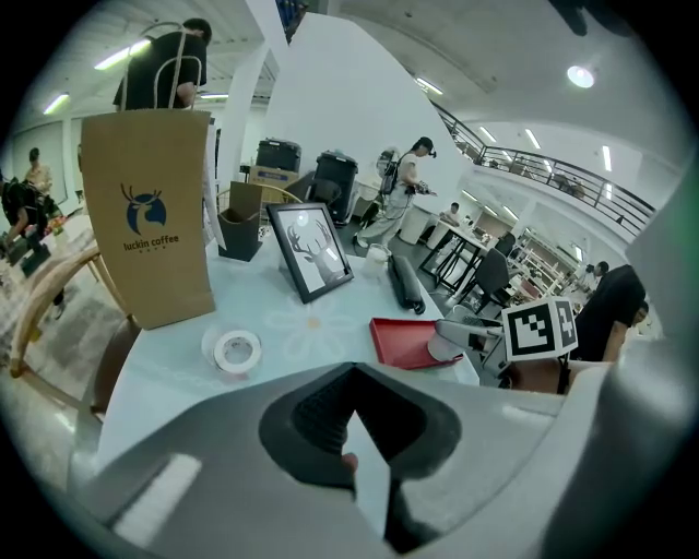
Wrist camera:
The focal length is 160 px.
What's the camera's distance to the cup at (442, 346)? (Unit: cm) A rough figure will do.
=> approximately 27 cm
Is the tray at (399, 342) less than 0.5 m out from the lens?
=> yes
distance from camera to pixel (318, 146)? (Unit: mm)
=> approximately 2158 mm
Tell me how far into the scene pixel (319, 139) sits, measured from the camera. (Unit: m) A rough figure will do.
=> approximately 2.09 m
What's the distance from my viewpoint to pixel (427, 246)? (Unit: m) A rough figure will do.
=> approximately 3.38 m
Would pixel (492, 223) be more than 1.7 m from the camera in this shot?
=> yes
